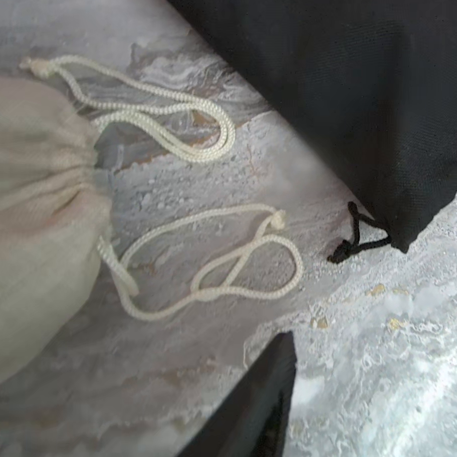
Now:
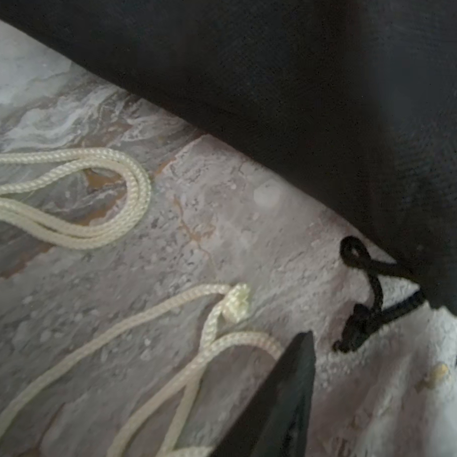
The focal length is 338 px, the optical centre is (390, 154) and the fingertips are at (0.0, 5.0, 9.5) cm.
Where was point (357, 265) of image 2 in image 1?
[358, 216]
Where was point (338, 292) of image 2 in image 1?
[334, 231]
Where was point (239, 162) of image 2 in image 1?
[291, 135]
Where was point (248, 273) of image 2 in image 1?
[284, 204]
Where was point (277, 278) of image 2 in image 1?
[301, 212]
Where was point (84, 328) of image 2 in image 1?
[184, 208]
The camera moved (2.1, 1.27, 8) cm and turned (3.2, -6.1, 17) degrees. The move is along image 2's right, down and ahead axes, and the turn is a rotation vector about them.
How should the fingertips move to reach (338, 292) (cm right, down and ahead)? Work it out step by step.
Same point in image 1: (334, 231)
Lens distortion: small
With the camera's turn undone = (334, 231) rotated by (-3.2, 6.1, -17) degrees = (397, 258)
Shift in x = 397 - 338 = 59 px
Pixels from centre = 397 - 390 = 7 px
Depth = (focal length × move right - pixels from centre × move ahead) / shift = (338 × 2.1 - 7 × 8) / 59 = (709.8 - 56) / 59 = 653.8 / 59 = 11.1 cm
Right of the camera ≈ -1.7 cm
Down from the camera ≈ 4.3 cm
From the fingertips = (right, down, depth) - fingertips = (-1.7, 4.3, 11.1) - (0.0, 5.0, 9.5) = (-1.7, -0.7, 1.6) cm
Would closing now pinch that exact spot? no
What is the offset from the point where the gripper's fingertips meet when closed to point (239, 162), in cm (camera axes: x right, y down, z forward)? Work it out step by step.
Same point in image 1: (291, 135)
Lens distortion: small
With the camera's turn undone = (291, 135) rotated by (-3.2, 6.1, -17) degrees = (330, 178)
Shift in x = 330 - 239 = 91 px
Pixels from centre = 330 - 390 = -60 px
Depth = (focal length × move right - pixels from centre × move ahead) / shift = (338 × 2.1 - (-60) × 8) / 91 = (709.8 - (-480)) / 91 = 1189.8 / 91 = 13.1 cm
Right of the camera = (x - centre x) × depth / focal length = (239 - 390) × 13.1 / 338 = -5.9 cm
Down from the camera = (y - centre y) × depth / focal length = (162 - 154) × 13.1 / 338 = 0.3 cm
From the fingertips = (right, down, depth) - fingertips = (-5.9, 0.3, 13.1) - (0.0, 5.0, 9.5) = (-5.9, -4.7, 3.6) cm
Would closing now pinch that exact spot? no
